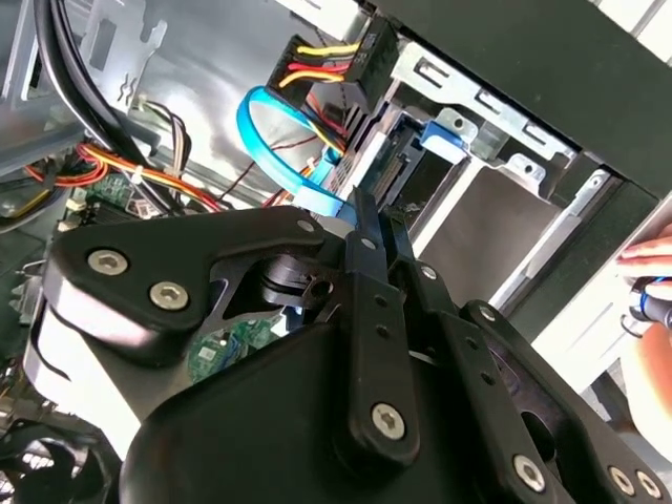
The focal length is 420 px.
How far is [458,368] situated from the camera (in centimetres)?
8.4

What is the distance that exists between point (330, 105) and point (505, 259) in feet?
0.533

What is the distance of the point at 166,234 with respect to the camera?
0.085 meters

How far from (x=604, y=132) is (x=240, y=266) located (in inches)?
5.30

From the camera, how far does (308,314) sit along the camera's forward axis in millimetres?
113

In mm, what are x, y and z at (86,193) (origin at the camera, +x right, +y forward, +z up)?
(-182, 302, 41)

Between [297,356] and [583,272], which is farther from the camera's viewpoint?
[583,272]

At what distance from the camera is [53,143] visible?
0.780ft

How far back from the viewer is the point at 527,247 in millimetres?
178

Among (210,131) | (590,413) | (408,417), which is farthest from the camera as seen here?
(210,131)

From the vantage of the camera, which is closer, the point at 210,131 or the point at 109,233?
the point at 109,233

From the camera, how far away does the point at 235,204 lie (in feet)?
1.080

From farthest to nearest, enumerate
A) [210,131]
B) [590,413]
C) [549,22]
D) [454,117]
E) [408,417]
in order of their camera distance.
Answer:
[210,131] > [454,117] > [549,22] > [590,413] > [408,417]

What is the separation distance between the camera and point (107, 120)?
0.201m

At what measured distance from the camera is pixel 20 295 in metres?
0.307

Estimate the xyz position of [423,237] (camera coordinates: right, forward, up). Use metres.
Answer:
(0.039, 0.181, 0.005)

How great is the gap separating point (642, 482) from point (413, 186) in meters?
0.120

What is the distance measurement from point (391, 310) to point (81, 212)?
0.284m

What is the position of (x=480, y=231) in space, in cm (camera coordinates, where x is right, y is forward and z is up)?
(8.9, 25.3, 1.1)

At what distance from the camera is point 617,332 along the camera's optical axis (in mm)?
407

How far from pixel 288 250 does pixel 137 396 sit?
0.167ft

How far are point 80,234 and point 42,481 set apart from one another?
32.9cm

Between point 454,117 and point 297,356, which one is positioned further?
point 454,117
